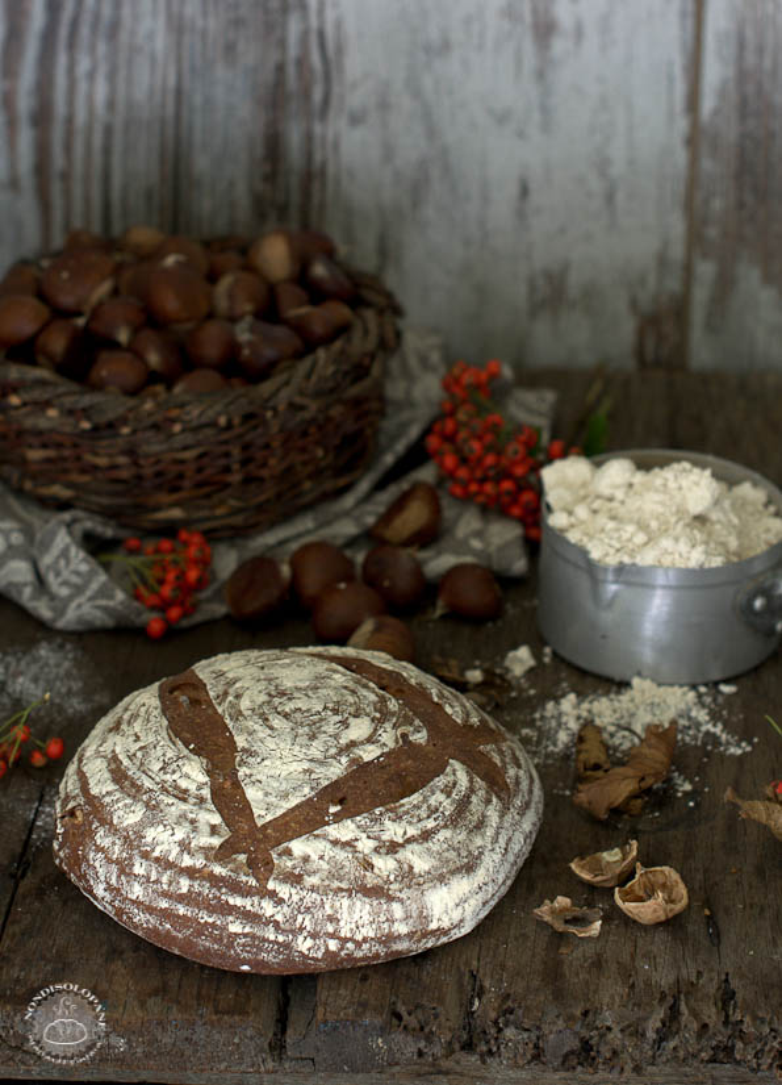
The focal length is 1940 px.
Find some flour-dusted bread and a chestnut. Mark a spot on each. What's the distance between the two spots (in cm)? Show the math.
Flour-dusted bread: at (299, 813), depth ≈ 75.4 cm
Chestnut: at (78, 280), depth ≈ 97.6 cm
Gap in the image plane ≈ 26.6 cm
Depth gap = 97.6 - 75.4 = 22.2 cm
Total distance = √(gap in the image plane² + depth gap²) = √(26.6² + 22.2²) = 34.6 cm
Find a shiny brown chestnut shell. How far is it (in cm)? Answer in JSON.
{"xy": [345, 610], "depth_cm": 91.0}
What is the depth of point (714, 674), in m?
0.887
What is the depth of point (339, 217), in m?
1.183
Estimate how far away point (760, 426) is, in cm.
112.1
